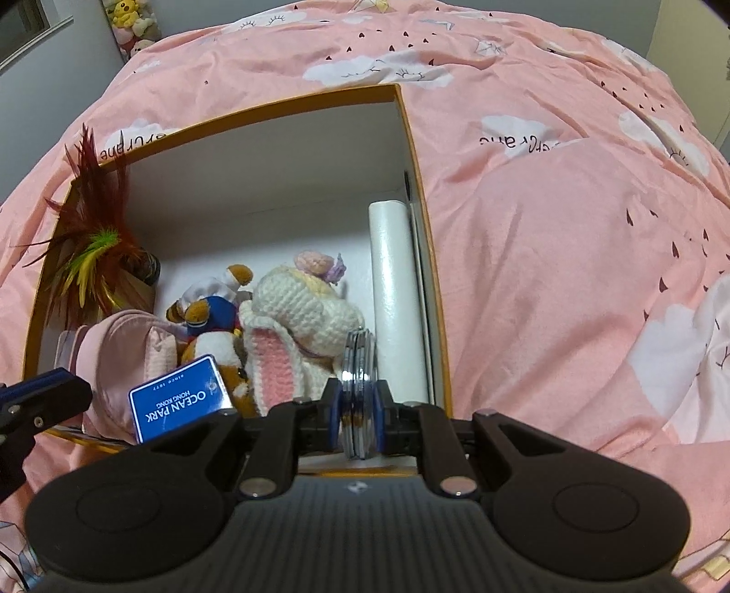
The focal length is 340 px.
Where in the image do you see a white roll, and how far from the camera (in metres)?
[395, 292], 0.200 metres

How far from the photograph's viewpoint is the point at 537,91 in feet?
1.437

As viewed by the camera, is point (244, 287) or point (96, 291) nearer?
point (96, 291)

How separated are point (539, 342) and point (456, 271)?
0.083 metres

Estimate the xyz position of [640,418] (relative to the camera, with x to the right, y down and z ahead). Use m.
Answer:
(0.141, 0.054, 0.123)

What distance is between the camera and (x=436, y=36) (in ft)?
1.581

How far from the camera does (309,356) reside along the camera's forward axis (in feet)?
0.650

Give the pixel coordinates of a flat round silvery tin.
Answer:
(359, 370)

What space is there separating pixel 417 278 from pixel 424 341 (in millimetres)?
41

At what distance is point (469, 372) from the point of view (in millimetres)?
202

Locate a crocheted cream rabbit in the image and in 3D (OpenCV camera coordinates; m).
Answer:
(306,315), at (-0.028, 0.002, 0.187)

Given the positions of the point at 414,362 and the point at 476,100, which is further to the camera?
the point at 476,100

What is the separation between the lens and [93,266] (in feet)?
0.682

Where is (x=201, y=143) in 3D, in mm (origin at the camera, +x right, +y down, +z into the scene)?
(-116, -125, 213)

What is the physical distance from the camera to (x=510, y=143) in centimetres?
35.7

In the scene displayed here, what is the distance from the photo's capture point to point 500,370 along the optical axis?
0.599ft

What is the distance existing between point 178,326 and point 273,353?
8.4 cm

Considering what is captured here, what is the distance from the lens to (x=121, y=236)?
0.774 ft

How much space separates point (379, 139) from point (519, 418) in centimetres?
20.0
